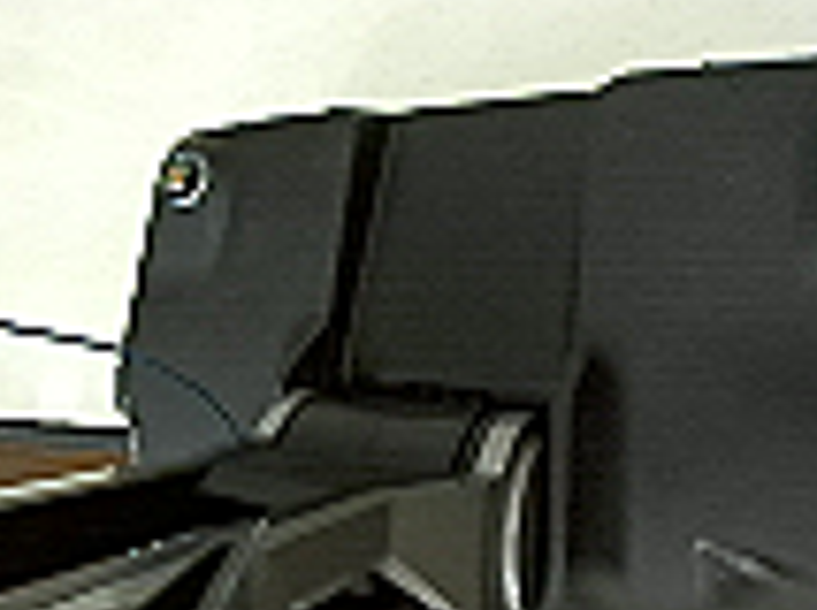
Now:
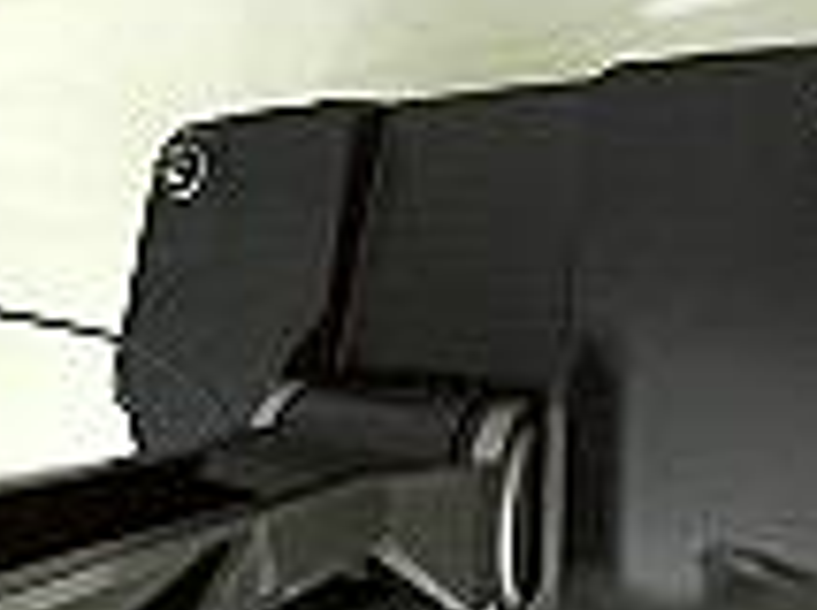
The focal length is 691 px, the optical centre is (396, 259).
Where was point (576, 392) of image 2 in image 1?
[579, 406]
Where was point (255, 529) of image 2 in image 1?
[260, 546]
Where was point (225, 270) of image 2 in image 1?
[229, 280]
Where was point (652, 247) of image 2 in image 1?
[658, 259]
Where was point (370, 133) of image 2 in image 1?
[375, 143]
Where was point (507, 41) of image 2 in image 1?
[511, 51]
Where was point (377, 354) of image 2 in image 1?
[382, 366]
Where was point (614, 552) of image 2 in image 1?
[621, 566]
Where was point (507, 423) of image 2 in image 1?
[511, 437]
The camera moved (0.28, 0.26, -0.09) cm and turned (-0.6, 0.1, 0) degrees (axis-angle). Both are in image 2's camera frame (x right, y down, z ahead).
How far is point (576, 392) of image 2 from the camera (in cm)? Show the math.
Match in image 1: (579, 406)
Lens distortion: small
Without the rotation = (579, 406) rotated by (0.6, -0.1, 0) degrees = (577, 398)
Disparity in y = 398 - 392 = 6 px, too small to triangulate
Depth ≈ 43.0 cm
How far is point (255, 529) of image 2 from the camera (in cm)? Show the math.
Match in image 1: (260, 546)
Lens distortion: small
Without the rotation = (260, 546) rotated by (0.6, -0.1, 0) degrees = (259, 538)
Disparity in y = 538 - 529 = 9 px, too small to triangulate
Depth ≈ 24.5 cm
